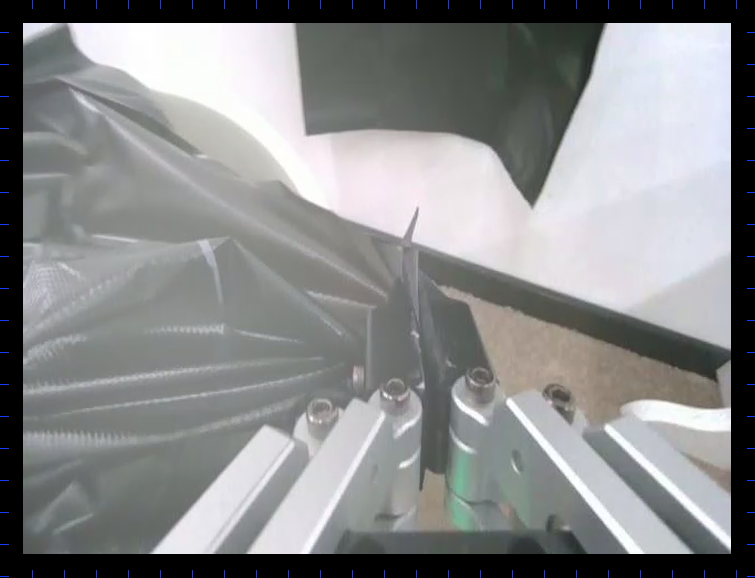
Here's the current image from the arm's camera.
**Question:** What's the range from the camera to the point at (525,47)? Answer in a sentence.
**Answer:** The depth is 30.8 centimeters.

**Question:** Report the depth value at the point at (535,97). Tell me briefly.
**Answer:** About 31.6 centimeters from the camera.

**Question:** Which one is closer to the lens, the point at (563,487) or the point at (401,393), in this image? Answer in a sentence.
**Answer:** The point at (563,487) is the nearer one.

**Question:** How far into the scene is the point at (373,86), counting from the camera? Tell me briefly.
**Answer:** Looks like 38.6 centimeters.

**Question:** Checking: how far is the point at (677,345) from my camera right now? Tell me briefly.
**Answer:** 52.6 centimeters from the camera.

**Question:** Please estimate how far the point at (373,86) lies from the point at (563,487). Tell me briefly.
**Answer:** Estimated: 37.6 centimeters.

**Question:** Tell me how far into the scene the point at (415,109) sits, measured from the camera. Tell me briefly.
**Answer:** 40.1 centimeters or so.

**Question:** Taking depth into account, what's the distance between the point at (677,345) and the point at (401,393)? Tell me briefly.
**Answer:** Close to 62.4 centimeters.

